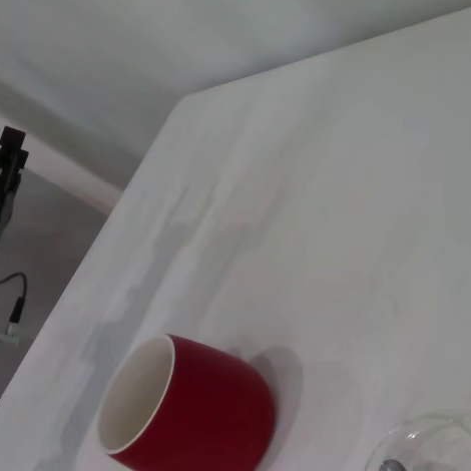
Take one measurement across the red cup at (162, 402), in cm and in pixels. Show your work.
Real span ~ 11.0 cm
Opposite edges: (102, 402), (273, 402)
Span in the image = 273 - 102 = 171 px
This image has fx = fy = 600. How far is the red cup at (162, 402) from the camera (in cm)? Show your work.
Distance from the camera = focal length * real span / span in the image = 600 * 11.0 / 171 = 38.6 cm
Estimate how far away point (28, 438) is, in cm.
68.0
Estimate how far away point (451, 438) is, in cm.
30.1
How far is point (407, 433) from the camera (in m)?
0.321
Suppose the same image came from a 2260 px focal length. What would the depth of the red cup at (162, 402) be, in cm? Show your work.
Distance from the camera = focal length * real span / span in the image = 2260 * 11.0 / 171 = 145.4 cm
